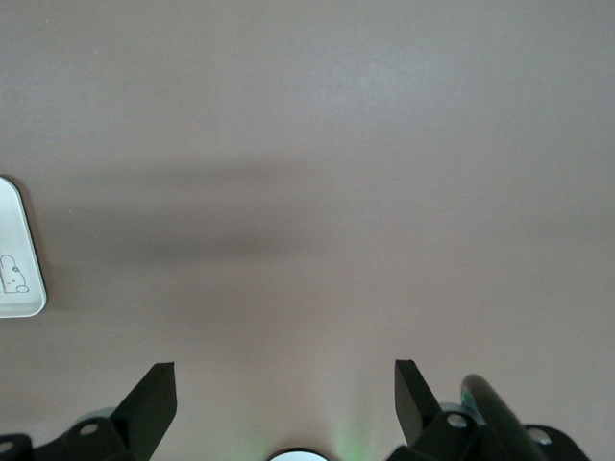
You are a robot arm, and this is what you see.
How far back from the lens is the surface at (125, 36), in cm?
I'd estimate 46.8 centimetres.
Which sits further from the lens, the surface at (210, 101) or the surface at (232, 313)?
The surface at (232, 313) is deeper.
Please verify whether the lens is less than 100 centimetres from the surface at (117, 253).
yes
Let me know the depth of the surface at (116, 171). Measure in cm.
I'd estimate 51.7 centimetres.
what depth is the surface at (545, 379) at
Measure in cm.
Close to 62.7 centimetres.
